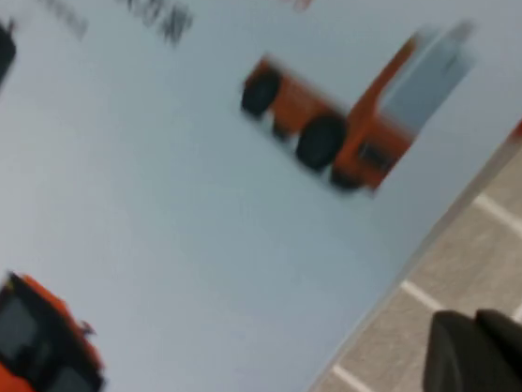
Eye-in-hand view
**Question:** Is it the case that the spot at x=500, y=213 is closer to the camera than the spot at x=447, y=380?
**Answer:** no

**Question:** What's the distance to the spot at x=425, y=268 from the camera position (mm)?
**Answer:** The spot at x=425, y=268 sits about 222 mm away.

**Question:** The spot at x=392, y=316 — depth (mm)?
**Answer:** Looks like 222 mm.

**Question:** The spot at x=496, y=298 — depth (mm)?
**Answer:** I'd say 221 mm.

